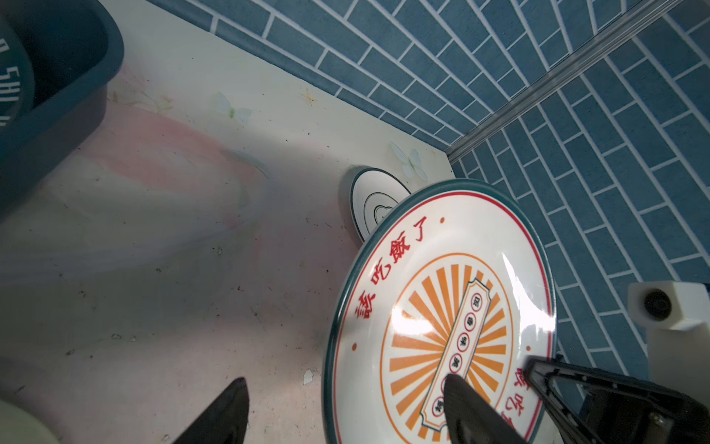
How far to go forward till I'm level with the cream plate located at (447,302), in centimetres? 5.3
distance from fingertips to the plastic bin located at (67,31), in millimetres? 282
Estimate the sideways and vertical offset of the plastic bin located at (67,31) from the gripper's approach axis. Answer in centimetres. 19.0 left / 13.4 up
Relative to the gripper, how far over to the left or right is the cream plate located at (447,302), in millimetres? 61 right
